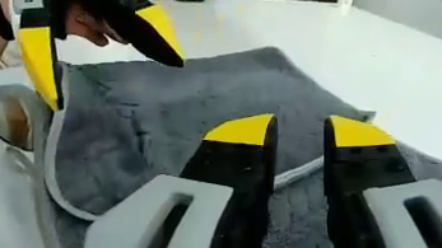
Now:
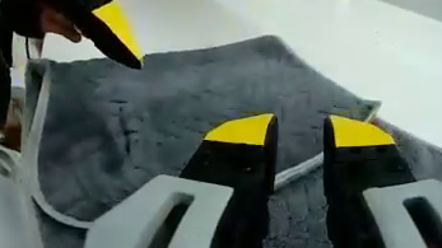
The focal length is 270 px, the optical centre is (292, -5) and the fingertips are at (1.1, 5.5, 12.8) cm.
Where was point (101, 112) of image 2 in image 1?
[114, 114]
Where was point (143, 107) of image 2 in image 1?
[154, 110]
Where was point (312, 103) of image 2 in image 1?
[311, 111]
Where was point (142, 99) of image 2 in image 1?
[152, 103]
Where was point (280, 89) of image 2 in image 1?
[281, 98]
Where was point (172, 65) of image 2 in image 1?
[180, 72]
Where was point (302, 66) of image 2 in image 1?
[302, 77]
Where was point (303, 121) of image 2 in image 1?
[303, 128]
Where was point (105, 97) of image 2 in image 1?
[117, 100]
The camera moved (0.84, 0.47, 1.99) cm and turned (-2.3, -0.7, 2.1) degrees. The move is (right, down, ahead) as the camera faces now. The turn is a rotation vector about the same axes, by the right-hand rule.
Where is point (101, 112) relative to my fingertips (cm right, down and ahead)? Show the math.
Same point in image 1: (114, 114)
Lens distortion: too large to triangulate
Depth: about 16.3 cm
Right of the camera: about -15.6 cm
Down from the camera: about 9.6 cm
From the fingertips = (right, down, depth) - fingertips = (-15.6, 9.6, 16.3) - (1.1, 5.5, 12.8) = (-16.7, 4.1, 3.5) cm
Between the fingers? no
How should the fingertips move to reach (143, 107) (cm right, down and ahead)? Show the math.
Same point in image 1: (154, 110)
Lens distortion: too large to triangulate
Depth: about 19.5 cm
Right of the camera: about -13.0 cm
Down from the camera: about 9.9 cm
From the fingertips = (right, down, depth) - fingertips = (-13.0, 9.9, 19.5) - (1.1, 5.5, 12.8) = (-14.1, 4.4, 6.7) cm
Between the fingers? no
